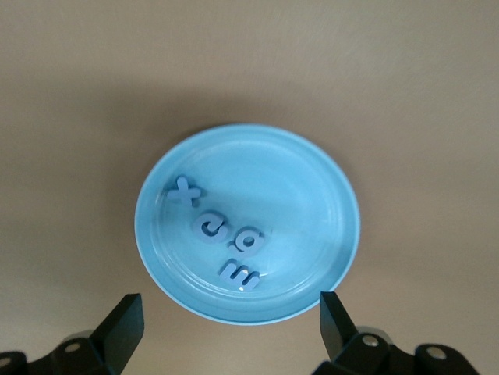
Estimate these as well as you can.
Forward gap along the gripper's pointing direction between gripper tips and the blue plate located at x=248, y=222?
4.8 in.
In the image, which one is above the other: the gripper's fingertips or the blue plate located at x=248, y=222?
The blue plate located at x=248, y=222.
